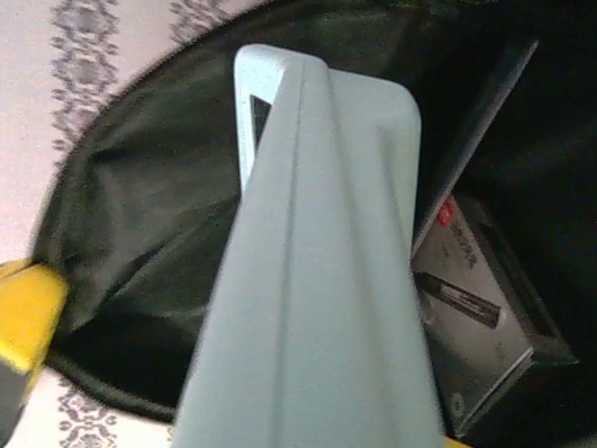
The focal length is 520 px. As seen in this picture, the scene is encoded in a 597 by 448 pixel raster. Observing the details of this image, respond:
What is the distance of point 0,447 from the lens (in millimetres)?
220

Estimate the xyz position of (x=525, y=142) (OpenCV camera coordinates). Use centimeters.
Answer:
(13.8, -5.0, 30.8)

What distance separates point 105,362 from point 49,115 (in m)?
0.489

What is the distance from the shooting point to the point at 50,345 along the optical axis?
0.745 feet

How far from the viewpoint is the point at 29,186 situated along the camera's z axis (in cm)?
63.4

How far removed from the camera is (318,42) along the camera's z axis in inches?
7.61

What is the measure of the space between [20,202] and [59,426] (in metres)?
0.286

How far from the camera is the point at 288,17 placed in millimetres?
186

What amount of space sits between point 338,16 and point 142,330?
16.0 cm

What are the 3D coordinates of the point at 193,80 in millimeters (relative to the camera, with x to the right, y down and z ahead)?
(-38, -52, 191)

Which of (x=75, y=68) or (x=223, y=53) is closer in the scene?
(x=223, y=53)

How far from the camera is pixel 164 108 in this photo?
19.7cm

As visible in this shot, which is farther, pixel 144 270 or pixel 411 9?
pixel 144 270

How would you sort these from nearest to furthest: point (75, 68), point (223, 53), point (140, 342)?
point (223, 53), point (140, 342), point (75, 68)

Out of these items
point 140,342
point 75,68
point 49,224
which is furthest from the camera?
point 75,68

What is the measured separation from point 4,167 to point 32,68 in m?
0.120

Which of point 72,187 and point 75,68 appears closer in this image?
point 72,187

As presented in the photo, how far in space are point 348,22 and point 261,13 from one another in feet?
0.110

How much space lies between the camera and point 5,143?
62.2 centimetres

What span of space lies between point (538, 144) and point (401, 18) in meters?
0.153

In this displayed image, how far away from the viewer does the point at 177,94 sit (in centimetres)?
19.5

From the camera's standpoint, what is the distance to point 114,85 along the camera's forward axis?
2.147 feet

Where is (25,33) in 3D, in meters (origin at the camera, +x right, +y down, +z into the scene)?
(-0.317, -0.221, 0.620)
